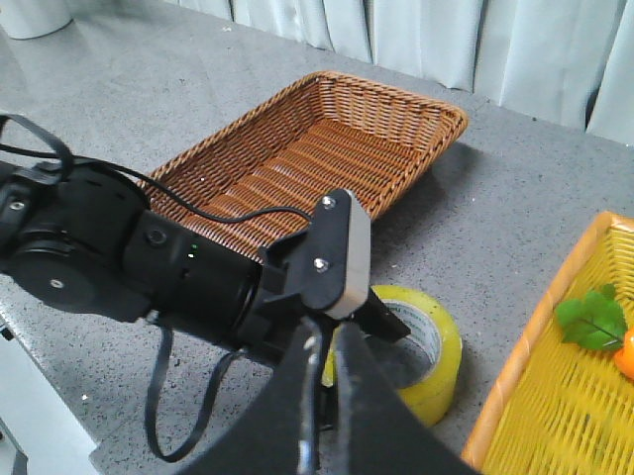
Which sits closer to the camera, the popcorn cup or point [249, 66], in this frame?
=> no popcorn cup in view
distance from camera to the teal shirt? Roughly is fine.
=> no teal shirt in this image
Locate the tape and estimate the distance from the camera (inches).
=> [436, 347], 15 inches
